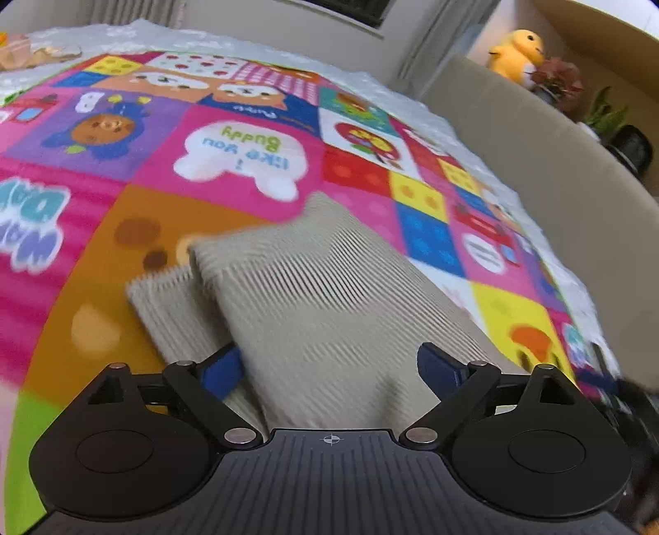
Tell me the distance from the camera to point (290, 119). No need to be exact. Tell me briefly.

The scene depth at point (290, 119) is 419 millimetres.

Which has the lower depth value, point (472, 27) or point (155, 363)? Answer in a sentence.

From the camera's viewpoint, the closer of point (472, 27) and point (155, 363) is point (155, 363).

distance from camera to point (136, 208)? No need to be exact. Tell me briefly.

Point (136, 208) lies at roughly 213 millimetres from the camera.

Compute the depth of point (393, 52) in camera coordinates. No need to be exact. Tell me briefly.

The depth of point (393, 52) is 1723 millimetres.

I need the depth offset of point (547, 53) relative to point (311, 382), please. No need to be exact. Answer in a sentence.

The depth gap between point (311, 382) and the farther point (547, 53) is 809 millimetres.

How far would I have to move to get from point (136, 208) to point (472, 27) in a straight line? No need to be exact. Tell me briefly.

The distance of point (136, 208) from point (472, 27) is about 2234 millimetres.

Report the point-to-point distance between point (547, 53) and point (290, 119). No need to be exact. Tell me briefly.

Point (547, 53) and point (290, 119) sit about 1544 millimetres from each other.

